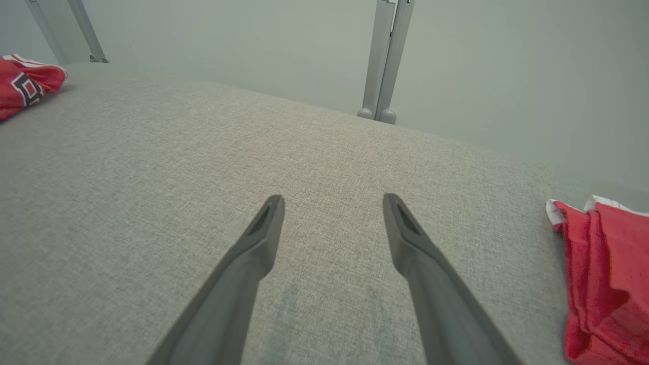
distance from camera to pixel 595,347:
11 cm
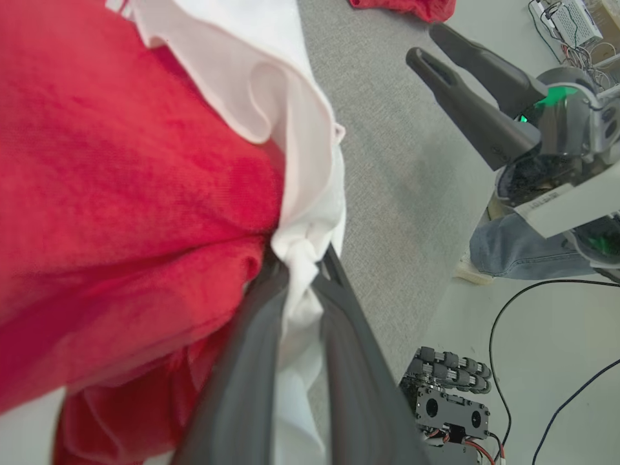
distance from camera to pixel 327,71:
22 cm
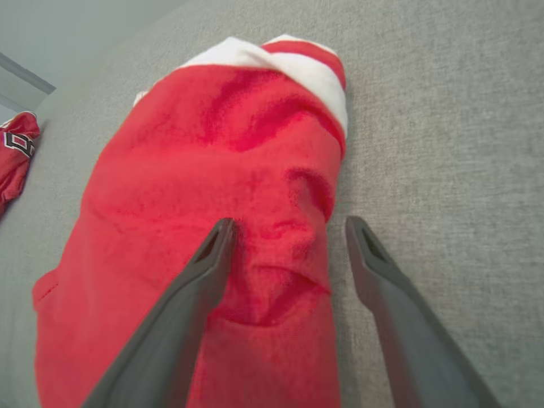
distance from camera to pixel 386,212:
11 cm
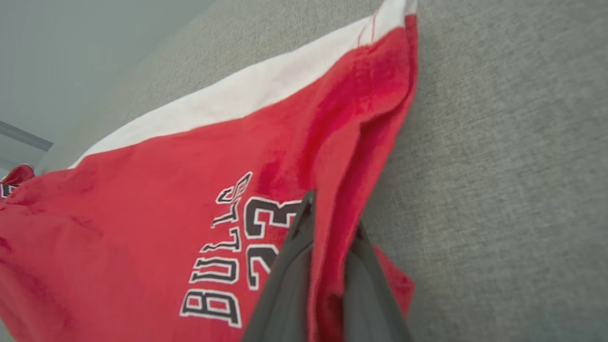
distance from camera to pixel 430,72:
11 cm
